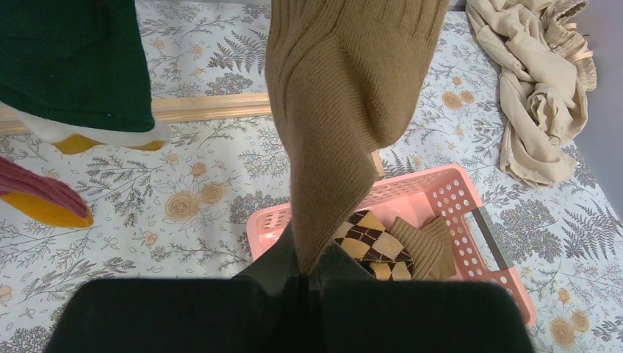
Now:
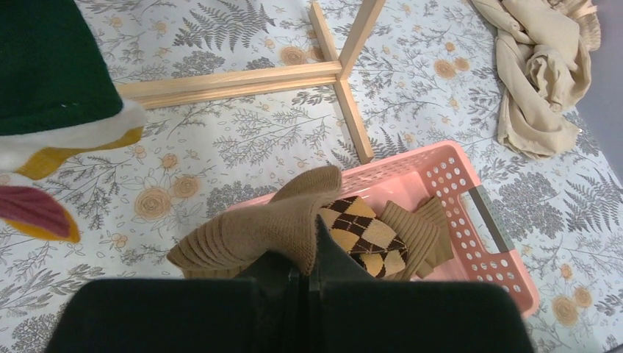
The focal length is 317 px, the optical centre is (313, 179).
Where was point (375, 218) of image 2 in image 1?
[385, 231]
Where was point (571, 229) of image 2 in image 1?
[569, 256]
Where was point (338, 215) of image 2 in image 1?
[351, 226]
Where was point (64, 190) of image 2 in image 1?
[104, 190]
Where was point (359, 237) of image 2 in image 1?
[370, 247]
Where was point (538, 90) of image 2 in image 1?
[538, 124]
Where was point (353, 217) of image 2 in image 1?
[364, 229]
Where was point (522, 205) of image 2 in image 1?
[522, 230]
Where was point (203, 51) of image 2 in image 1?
[233, 73]
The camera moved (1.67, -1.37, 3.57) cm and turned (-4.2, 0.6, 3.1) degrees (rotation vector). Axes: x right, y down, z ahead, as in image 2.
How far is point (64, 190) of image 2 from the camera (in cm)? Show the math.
In image 1: (104, 190)
Lens distortion: small
With the camera's turn undone = (104, 190) rotated by (4.2, -0.6, -3.1) degrees = (100, 178)
Disparity in x = 100 − 64 = 36 px
Pixels from centre = 100 − 313 = -213 px
Depth = (focal length × move right − pixels from centre × move ahead) ÷ disparity = (317 × 1.67 − (-213) × 3.57) ÷ 36 = (529.39 − (-760.41)) ÷ 36 = 1289.8 ÷ 36 = 35.8 cm
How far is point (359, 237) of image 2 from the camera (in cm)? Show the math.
In image 1: (370, 247)
Lens distortion: small
With the camera's turn undone = (370, 247) rotated by (4.2, -0.6, -3.1) degrees = (369, 220)
Disparity in y = 220 − 237 = -17 px
Pixels from centre = 220 − 179 = 41 px
Depth = (focal length × move down − pixels from centre × move ahead) ÷ disparity = (317 × (-1.37) − 41 × 3.57) ÷ (-17) = (-434.29 − 146.37) ÷ (-17) = -580.66 ÷ (-17) = 34.2 cm
